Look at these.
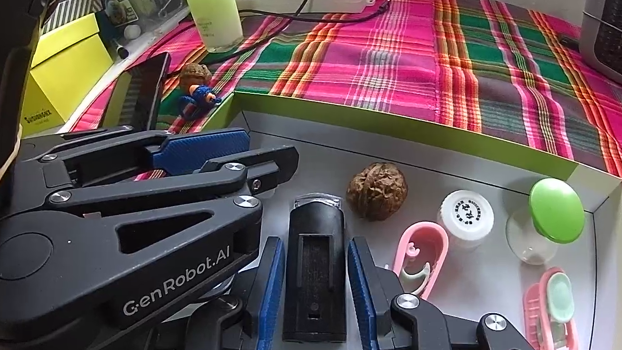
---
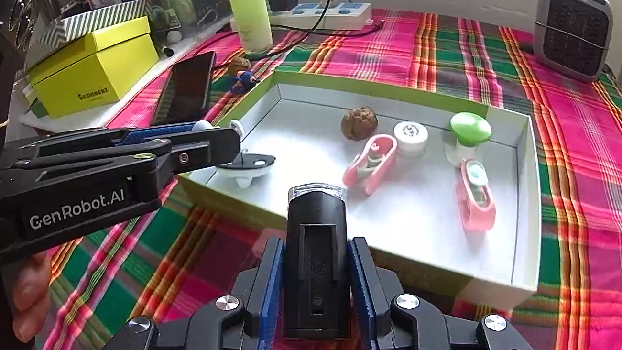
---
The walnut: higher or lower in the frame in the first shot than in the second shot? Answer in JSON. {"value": "lower"}
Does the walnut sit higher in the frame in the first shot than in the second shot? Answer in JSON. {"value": "no"}
